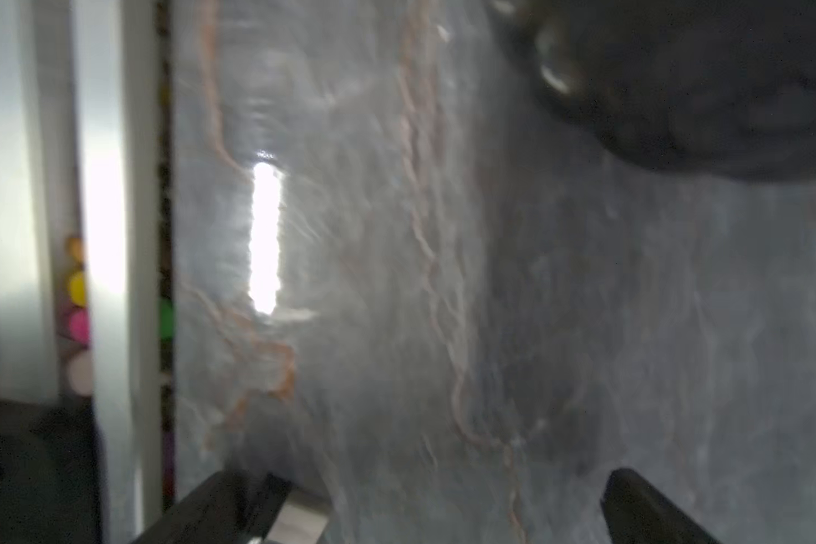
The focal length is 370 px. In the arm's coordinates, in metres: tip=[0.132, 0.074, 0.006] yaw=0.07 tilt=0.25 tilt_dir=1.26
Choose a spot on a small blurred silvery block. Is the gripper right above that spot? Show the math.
Small blurred silvery block: at (301, 521)
Going straight down, the gripper lands at: (413, 480)
Gap right in the picture ≈ -0.030 m
Gap up in the picture ≈ -0.009 m
Picture right, in the arm's axes = (cos(yaw), sin(yaw)) = (cos(0.07), sin(0.07)) = (0.998, 0.070)
Picture up, in the arm's axes = (-sin(yaw), cos(yaw)) = (-0.070, 0.998)
Move = gap right · picture right + gap up · picture up = -0.030 · (0.998, 0.070) + (-0.009) · (-0.070, 0.998) = (-0.029, -0.011) m
Target = tip + move = (0.132, 0.074) + (-0.029, -0.011) = (0.103, 0.063) m
Length of the move = √((-0.029)² + (-0.011)²) = 0.031 m
Lined up (within 0.02 m)? 0.031 ≥ 0.02, so no
